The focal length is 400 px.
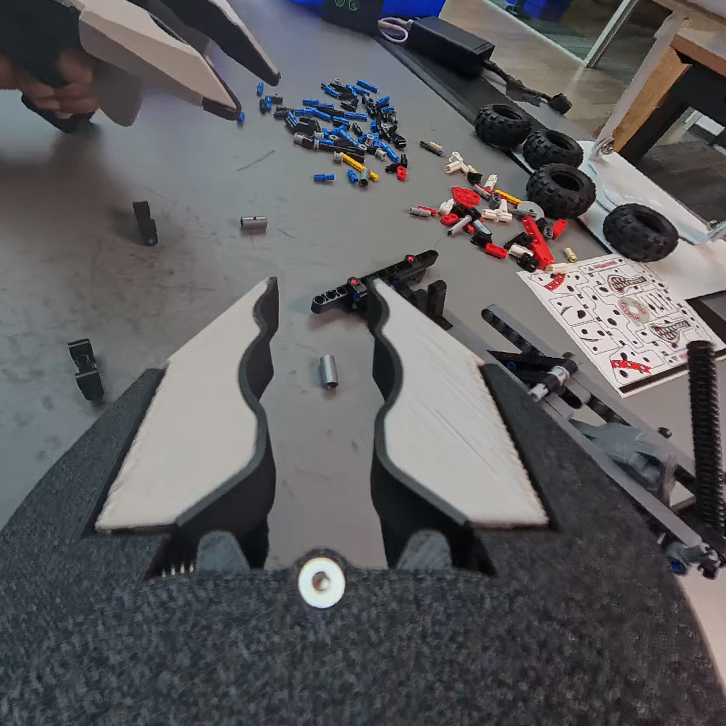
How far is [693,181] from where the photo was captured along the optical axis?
2.497 metres

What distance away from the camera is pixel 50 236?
200mm

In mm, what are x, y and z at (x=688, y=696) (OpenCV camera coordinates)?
(36, 37, 54)

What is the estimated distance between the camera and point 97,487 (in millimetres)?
66

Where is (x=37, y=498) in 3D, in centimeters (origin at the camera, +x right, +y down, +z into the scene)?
(-5.3, 2.2, 6.3)

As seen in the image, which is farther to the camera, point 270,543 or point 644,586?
point 270,543

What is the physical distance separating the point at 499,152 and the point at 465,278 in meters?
0.213

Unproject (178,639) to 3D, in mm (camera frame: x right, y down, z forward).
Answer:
(-22, 31, 48)

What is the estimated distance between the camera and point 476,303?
27.5 cm

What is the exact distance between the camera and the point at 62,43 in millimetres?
147

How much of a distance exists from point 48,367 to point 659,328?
15.25 inches

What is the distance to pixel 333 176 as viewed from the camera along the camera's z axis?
0.972 ft

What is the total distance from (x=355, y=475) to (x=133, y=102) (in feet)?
0.669

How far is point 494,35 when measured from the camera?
3.160 meters

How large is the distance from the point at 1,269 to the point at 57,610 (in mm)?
208

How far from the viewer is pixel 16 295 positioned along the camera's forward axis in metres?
0.178

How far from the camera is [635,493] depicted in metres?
0.168

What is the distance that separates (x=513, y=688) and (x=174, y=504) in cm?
5.0

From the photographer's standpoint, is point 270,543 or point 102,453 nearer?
point 102,453

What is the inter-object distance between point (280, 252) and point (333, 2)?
1.461ft
